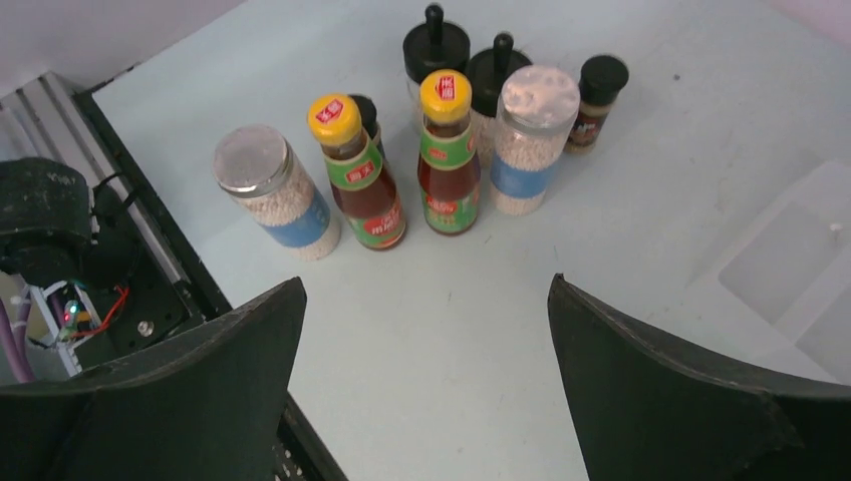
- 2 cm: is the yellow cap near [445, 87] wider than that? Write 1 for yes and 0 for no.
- 1
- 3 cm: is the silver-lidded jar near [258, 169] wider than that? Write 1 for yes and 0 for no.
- 1
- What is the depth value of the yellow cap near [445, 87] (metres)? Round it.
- 0.27 m
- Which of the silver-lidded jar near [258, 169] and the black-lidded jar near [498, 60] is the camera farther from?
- the black-lidded jar
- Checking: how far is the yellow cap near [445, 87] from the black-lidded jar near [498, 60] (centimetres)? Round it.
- 11 cm
